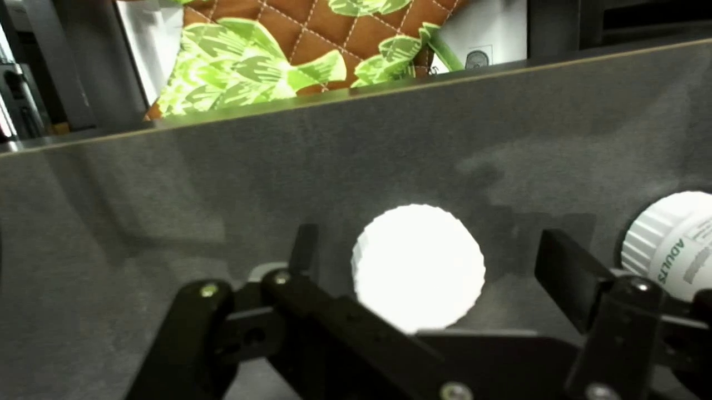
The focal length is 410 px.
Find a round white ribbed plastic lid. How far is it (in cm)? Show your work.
Position in the image: (416, 260)
Edge pixels: (364, 230), (473, 304)
Size in the image = √((473 - 364)² + (304 - 230)²) = 132 px
Real size ≈ 5.2 cm
Distance = focal length × real size / size in the image = 410 × 5.2 / 132 = 16.2 cm
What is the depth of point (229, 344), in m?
0.110
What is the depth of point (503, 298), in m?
0.182
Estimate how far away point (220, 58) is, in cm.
20.7
